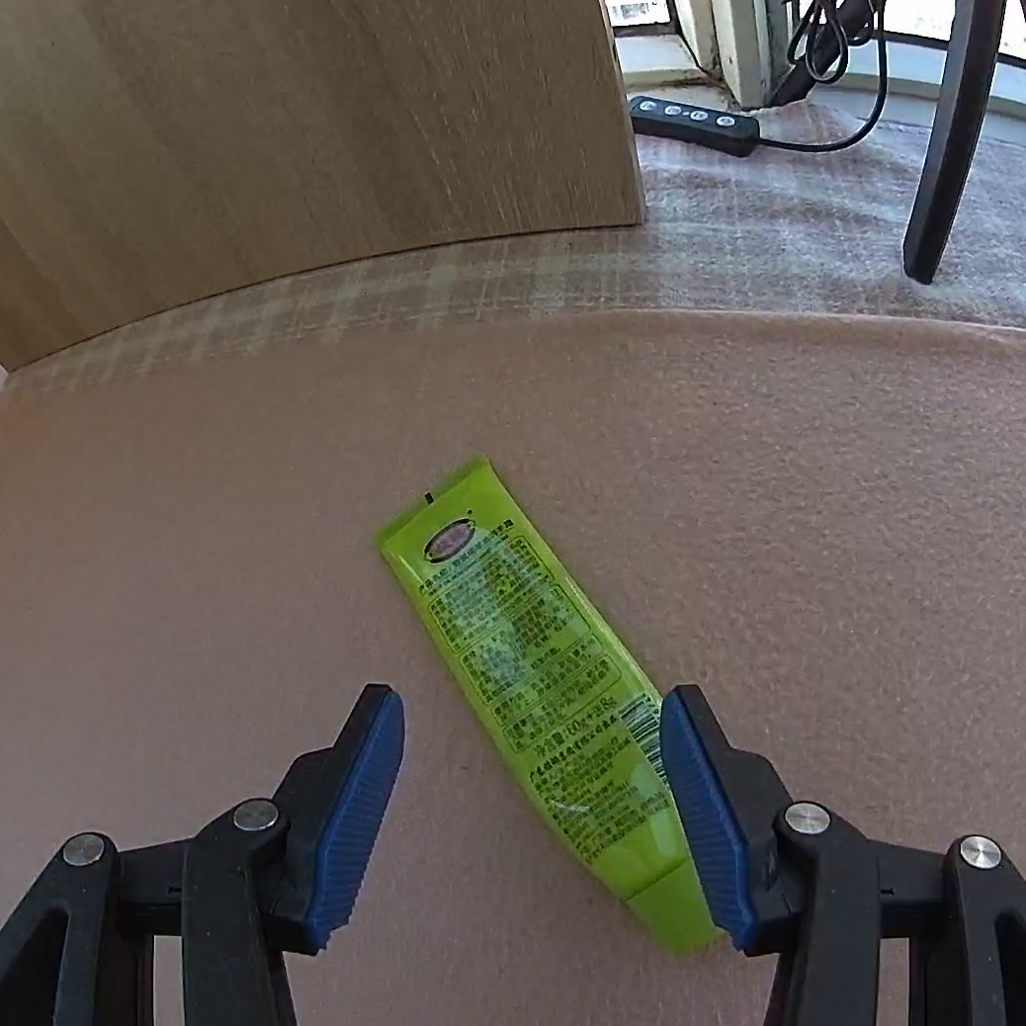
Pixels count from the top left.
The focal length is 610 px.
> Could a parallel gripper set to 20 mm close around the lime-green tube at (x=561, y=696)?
no
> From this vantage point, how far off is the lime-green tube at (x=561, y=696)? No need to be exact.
around 150 mm
